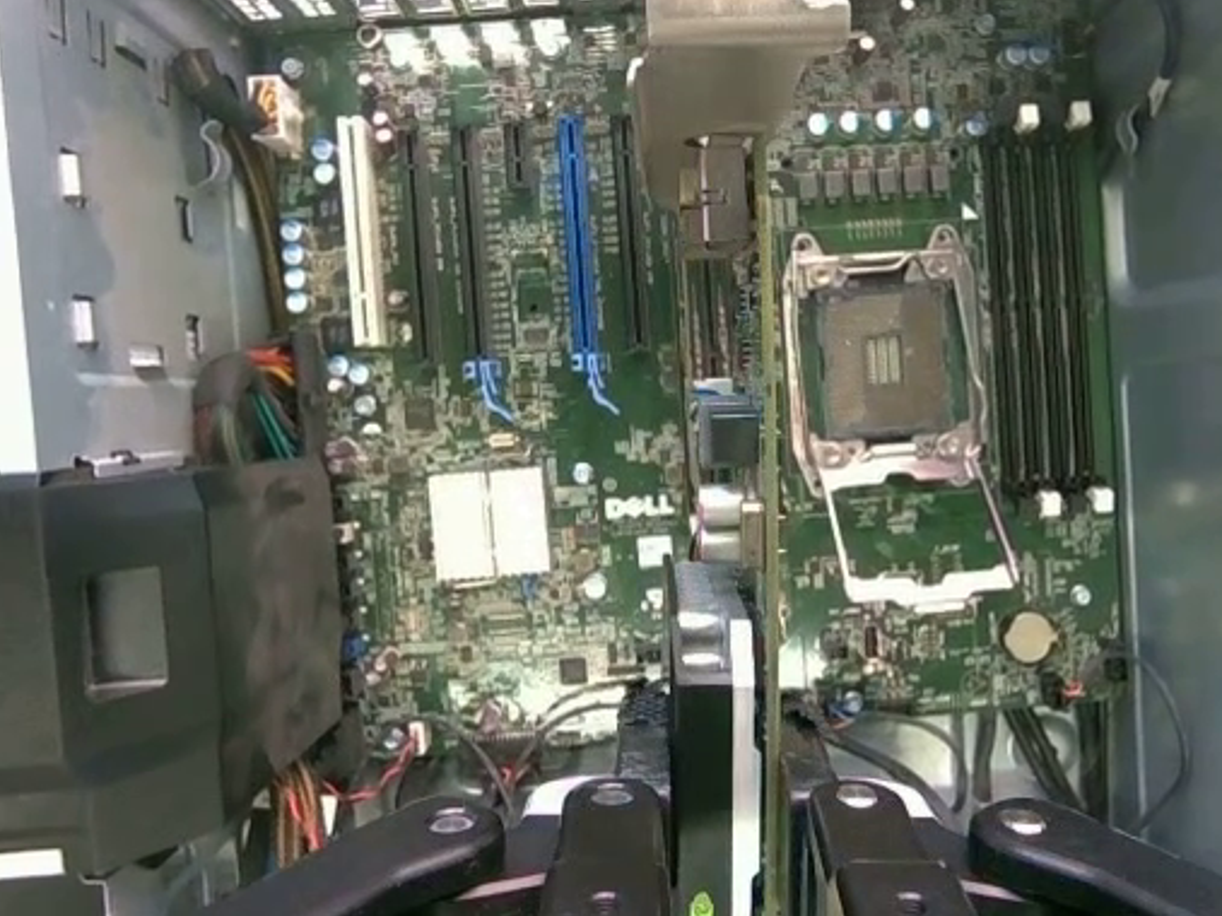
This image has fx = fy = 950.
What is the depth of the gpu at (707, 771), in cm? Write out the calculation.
True size ≈ 1.2 cm
Edge pixels: (668, 772), (757, 770)
Apparent size = √((757 - 668)² + (772 - 770)²) = 89 px
Distance = focal length × true size / apparent size = 950 × 1.2 / 89 = 12.8 cm
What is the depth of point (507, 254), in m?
0.369
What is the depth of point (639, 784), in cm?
11.1
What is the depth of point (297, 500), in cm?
31.9
